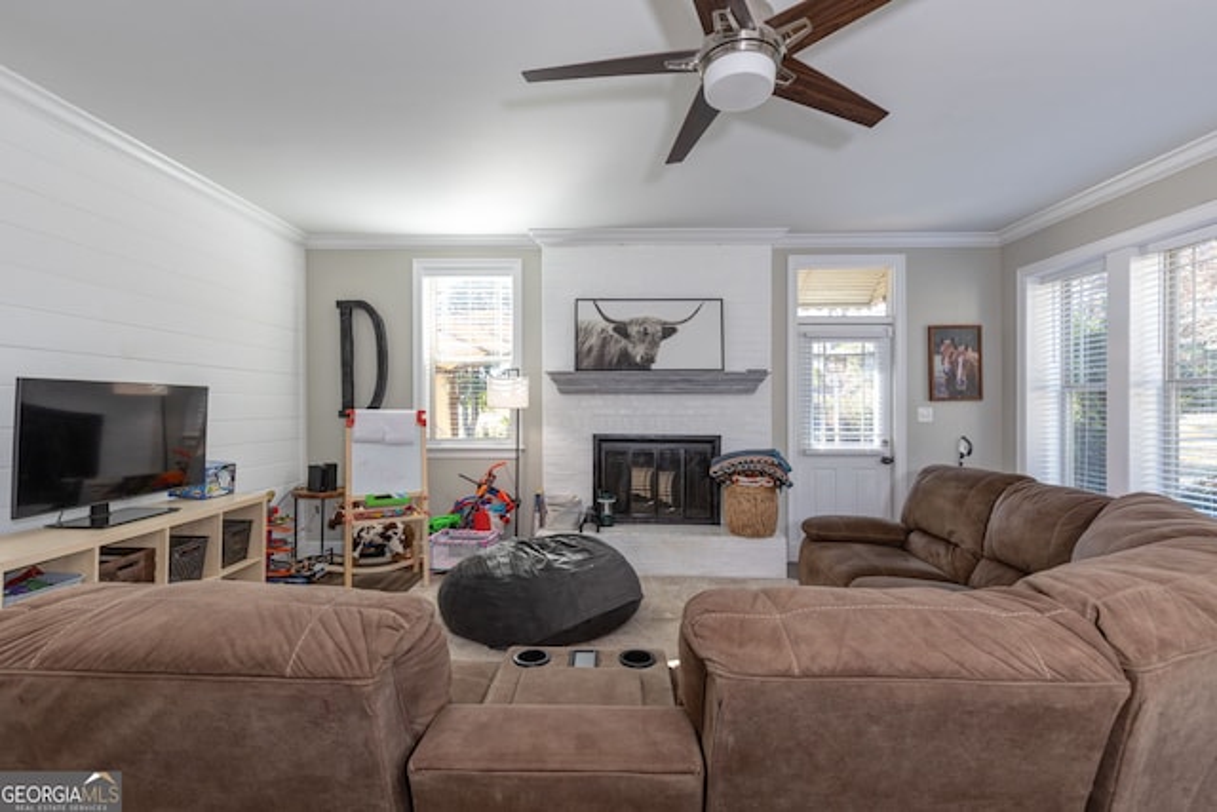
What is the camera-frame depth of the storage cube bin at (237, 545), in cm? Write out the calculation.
Opposite edges: (233, 518), (232, 565)
Actual size across the line of sight ≈ 27.4 cm
Apparent size = sqrt((233 - 232)^2 + (565 - 518)^2) = 47 px
Focal length ≈ 550 px
Distance = focal length * actual size / apparent size = 550 * 27.4 / 47 = 320.6 cm
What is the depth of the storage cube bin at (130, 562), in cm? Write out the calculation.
Opposite edges: (99, 564), (155, 565)
Actual size across the line of sight ≈ 26.4 cm
Apparent size = sqrt((155 - 99)^2 + (565 - 564)^2) = 56 px
Distance = focal length * actual size / apparent size = 550 * 26.4 / 56 = 259.3 cm
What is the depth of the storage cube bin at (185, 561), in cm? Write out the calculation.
Opposite edges: (188, 535), (188, 581)
Actual size across the line of sight ≈ 24.3 cm
Apparent size = 581 - 535 = 46 px
Distance = focal length * actual size / apparent size = 550 * 24.3 / 46 = 290.5 cm
